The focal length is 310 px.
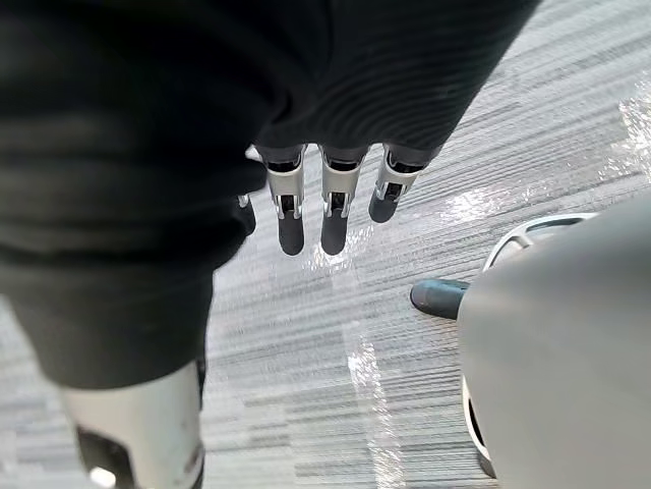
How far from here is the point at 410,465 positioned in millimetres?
521

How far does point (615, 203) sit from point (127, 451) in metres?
0.643

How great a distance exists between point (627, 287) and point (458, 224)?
492 millimetres

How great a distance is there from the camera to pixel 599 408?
8.4 cm

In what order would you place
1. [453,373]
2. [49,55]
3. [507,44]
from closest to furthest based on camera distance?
[49,55], [507,44], [453,373]

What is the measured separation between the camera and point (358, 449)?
1.829ft

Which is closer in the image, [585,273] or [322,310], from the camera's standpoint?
[585,273]

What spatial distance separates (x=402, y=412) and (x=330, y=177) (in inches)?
20.86

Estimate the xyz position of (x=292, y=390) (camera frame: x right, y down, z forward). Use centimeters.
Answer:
(-5.0, 27.1, 62.1)

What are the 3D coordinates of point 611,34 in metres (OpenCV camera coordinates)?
(0.488, -0.369, 0.483)

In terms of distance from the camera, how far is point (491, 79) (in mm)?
543

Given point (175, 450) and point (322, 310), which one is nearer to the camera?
point (175, 450)

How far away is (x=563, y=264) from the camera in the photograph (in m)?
0.097

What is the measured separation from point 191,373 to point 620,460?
112mm

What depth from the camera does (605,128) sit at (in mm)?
473

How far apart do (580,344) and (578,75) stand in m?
0.631

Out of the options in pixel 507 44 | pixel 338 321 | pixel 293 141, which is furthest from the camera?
pixel 338 321

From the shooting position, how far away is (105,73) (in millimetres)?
37

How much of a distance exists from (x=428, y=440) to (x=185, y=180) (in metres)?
0.605

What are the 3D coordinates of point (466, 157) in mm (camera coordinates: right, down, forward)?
(266, -178, 544)

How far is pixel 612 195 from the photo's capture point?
460 millimetres

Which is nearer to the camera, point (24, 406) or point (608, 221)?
point (608, 221)

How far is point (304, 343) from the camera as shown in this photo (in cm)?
62.0
